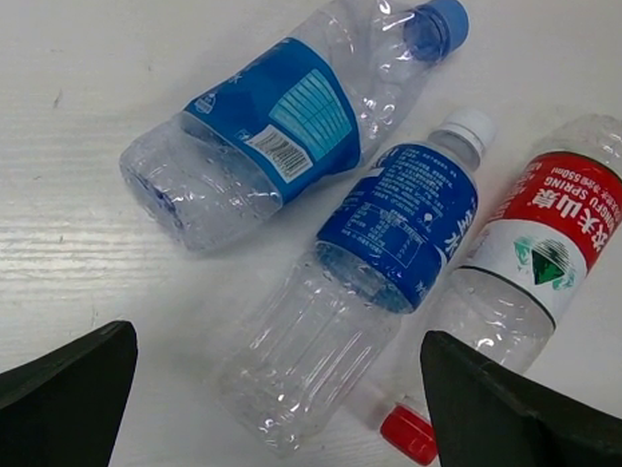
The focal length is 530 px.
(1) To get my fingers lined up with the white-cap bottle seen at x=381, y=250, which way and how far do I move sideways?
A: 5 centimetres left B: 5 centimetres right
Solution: B
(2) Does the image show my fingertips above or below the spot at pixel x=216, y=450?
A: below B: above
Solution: B
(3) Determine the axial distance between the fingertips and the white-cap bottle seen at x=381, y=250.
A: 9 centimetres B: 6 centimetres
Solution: A
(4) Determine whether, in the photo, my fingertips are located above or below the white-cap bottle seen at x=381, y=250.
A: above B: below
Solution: B
